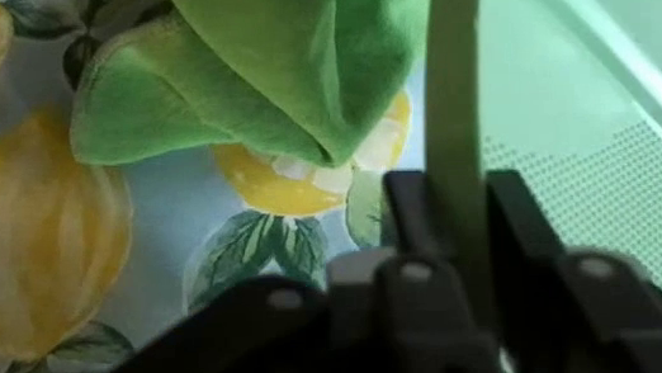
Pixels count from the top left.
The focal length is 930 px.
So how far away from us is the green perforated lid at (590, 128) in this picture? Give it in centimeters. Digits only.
21.6

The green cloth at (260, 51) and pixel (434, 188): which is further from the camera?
green cloth at (260, 51)

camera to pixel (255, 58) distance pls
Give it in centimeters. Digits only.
27.6

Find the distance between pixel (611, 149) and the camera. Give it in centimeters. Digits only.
21.8

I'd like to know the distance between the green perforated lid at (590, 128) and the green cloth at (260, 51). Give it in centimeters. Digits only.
10.3

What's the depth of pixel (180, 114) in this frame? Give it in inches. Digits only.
11.9

